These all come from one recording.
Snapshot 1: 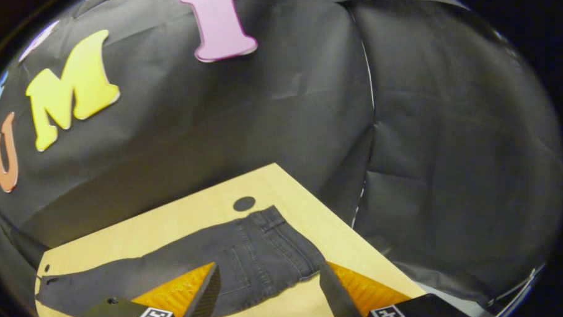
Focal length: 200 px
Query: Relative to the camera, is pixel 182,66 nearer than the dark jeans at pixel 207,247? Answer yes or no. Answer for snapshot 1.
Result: No
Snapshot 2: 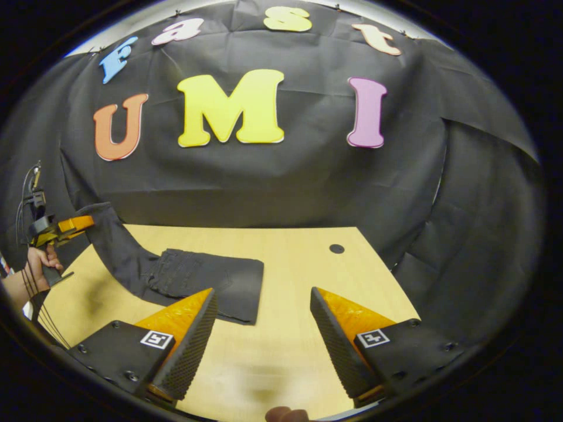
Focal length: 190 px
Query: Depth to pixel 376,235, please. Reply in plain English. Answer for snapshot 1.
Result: Close to 87.8 centimeters.
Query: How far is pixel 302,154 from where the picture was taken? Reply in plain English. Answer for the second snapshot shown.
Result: Its depth is about 61.1 centimeters.
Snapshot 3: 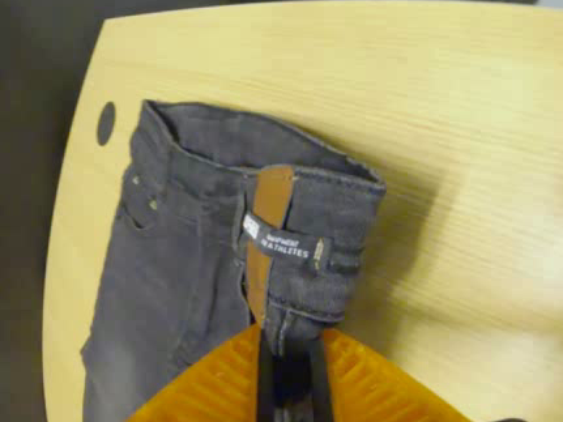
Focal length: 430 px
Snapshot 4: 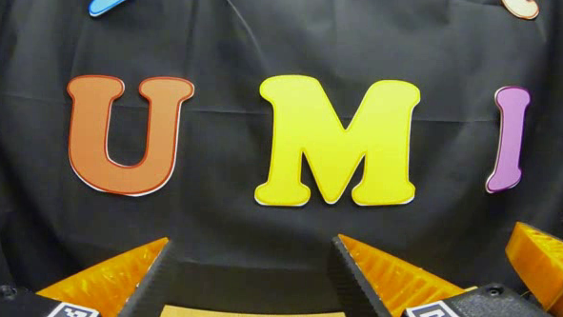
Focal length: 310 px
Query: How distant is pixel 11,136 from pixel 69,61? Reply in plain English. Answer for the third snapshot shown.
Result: Just about 14.0 centimeters.
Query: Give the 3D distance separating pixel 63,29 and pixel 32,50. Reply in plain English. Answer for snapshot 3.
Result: Around 5.5 centimeters, point to point.
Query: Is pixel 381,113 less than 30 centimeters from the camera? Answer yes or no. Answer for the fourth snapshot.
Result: No
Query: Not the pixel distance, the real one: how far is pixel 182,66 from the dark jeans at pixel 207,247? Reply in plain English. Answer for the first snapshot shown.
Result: Approximately 47.3 centimeters.
